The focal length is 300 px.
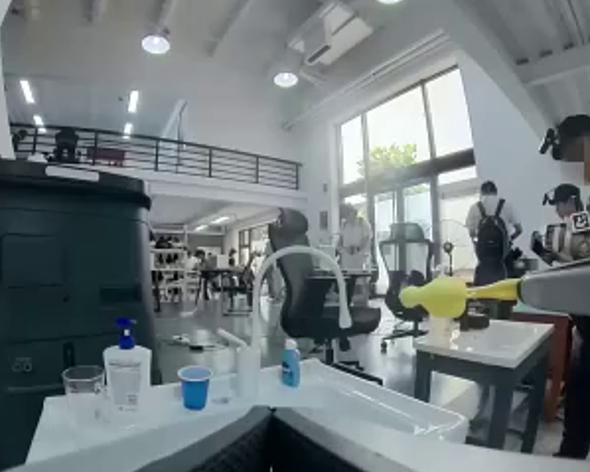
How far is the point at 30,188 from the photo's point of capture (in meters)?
0.548

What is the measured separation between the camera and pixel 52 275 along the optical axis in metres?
0.572

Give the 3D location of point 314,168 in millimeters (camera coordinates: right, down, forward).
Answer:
(463, -1553, 6853)

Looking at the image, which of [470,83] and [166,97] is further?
[166,97]

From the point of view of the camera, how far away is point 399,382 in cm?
202.7

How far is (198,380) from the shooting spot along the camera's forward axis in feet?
1.795

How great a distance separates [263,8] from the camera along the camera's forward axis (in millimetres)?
4651

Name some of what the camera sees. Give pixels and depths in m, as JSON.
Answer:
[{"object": "blue cup", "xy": [196, 388], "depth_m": 0.540}]

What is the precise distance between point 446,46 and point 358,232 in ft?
11.838

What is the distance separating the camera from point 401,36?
459.7cm

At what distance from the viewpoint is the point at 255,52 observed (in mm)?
5746

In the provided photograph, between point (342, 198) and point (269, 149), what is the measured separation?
6.647ft

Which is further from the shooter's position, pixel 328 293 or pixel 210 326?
pixel 210 326

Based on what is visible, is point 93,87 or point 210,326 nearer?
point 210,326

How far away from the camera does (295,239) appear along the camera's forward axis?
192.6cm

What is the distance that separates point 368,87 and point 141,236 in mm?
6009

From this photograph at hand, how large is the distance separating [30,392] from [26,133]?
6098mm

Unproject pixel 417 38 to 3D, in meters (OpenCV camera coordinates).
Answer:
(2.047, -3.259, 4.361)
